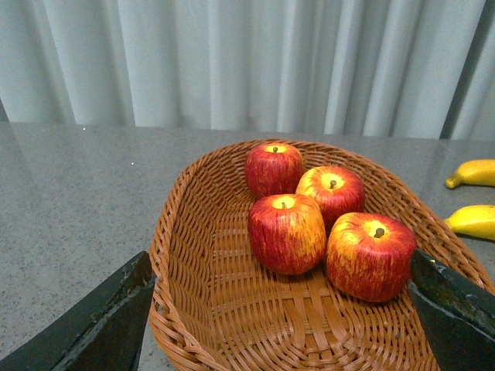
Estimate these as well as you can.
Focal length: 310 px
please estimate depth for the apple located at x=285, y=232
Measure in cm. 24.8 centimetres
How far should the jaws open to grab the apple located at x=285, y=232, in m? 0.065 metres
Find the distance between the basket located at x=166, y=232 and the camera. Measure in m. 0.243 metres
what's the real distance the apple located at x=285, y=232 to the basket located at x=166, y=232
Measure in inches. 3.7 inches
